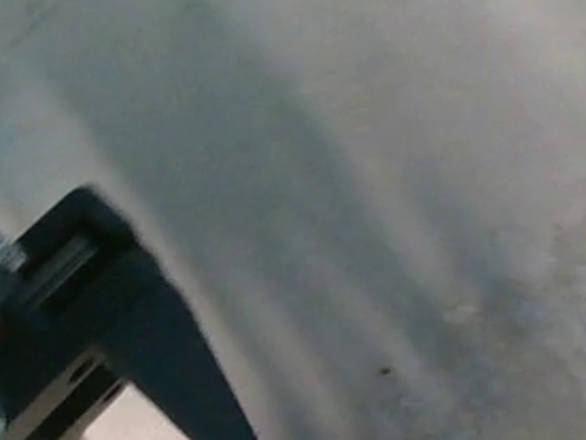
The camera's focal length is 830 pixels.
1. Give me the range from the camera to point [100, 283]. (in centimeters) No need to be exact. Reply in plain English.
Roughly 18 centimeters.
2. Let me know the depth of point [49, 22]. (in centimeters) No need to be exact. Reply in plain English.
It's about 39 centimeters away.
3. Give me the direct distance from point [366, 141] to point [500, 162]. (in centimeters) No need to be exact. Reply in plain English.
Somewhere around 6 centimeters.
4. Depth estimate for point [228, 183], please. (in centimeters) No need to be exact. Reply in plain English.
About 35 centimeters from the camera.
